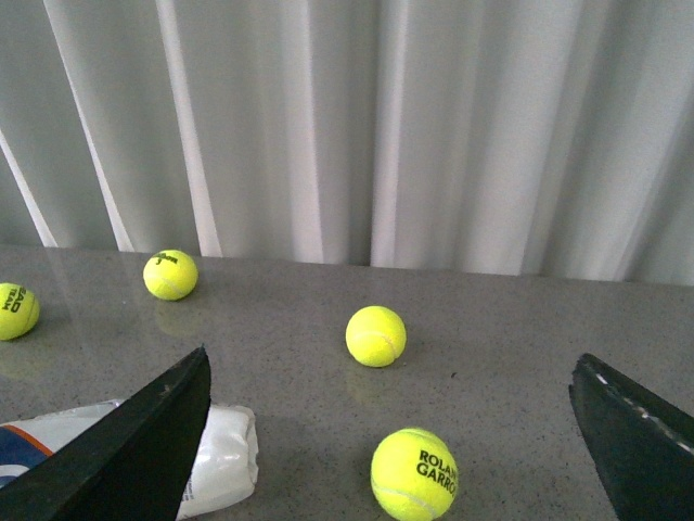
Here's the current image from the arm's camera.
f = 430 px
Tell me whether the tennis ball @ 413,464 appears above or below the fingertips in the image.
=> Below
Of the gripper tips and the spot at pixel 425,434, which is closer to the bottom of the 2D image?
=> The spot at pixel 425,434
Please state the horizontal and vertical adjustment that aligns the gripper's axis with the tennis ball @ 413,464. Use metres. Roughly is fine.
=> Right by 0.04 meters, down by 0.21 meters
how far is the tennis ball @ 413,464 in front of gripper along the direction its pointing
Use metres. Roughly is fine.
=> 0.12 meters
